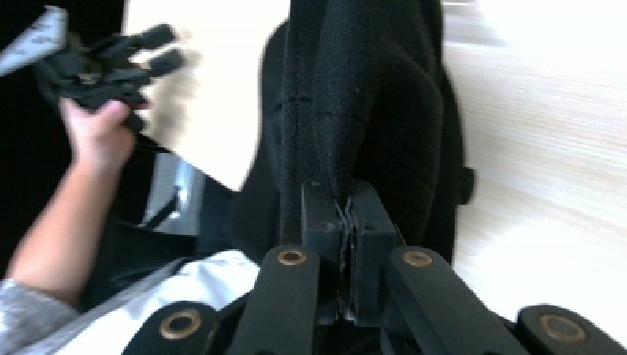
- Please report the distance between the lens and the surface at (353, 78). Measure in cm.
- 9.7 cm.
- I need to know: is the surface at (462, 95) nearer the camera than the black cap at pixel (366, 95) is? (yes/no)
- No.
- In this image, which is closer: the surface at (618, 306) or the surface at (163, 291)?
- The surface at (618, 306).
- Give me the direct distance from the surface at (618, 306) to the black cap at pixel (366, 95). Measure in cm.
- 21.3 cm.
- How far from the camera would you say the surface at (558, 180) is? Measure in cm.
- 21.4 cm.
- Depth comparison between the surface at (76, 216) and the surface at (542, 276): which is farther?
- The surface at (76, 216).
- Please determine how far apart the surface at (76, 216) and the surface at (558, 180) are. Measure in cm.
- 50.4 cm.
